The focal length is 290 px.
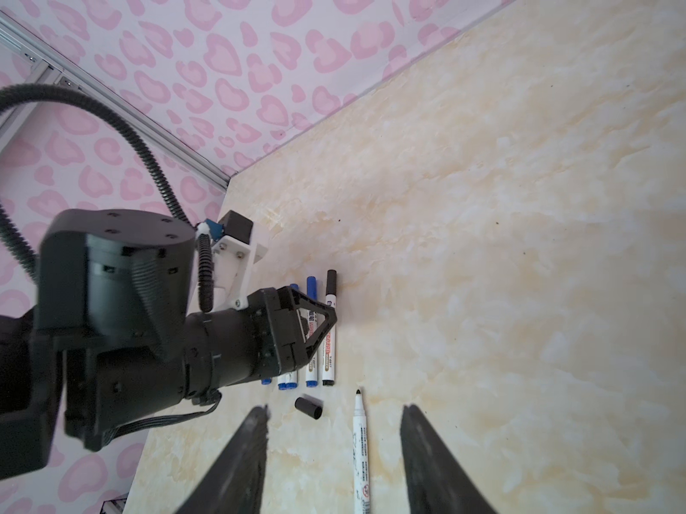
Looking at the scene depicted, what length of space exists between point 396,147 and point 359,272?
184mm

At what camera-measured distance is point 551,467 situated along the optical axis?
0.667 feet

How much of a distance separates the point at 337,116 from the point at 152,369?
20.31 inches

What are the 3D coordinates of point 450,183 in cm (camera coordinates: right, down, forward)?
(12.5, -8.0, 34.3)

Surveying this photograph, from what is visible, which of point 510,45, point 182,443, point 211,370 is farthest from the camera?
point 182,443

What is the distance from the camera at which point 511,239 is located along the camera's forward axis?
0.278 metres

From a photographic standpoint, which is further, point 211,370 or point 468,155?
point 468,155

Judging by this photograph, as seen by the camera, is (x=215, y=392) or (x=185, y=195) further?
(x=185, y=195)

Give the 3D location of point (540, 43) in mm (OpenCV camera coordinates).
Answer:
(227, -230, 343)

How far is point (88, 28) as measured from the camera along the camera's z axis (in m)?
0.521

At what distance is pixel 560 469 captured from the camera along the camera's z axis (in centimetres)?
20.1

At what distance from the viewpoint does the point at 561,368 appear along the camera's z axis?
22.1cm

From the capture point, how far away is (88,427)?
158 mm

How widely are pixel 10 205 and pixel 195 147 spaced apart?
379 mm

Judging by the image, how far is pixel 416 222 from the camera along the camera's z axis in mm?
351

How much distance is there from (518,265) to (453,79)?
0.276 meters

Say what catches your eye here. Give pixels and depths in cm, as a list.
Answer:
- uncapped pen [361, 449]: 27.4 cm
- loose black pen cap [309, 407]: 32.8 cm

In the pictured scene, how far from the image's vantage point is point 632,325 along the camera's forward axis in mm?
207
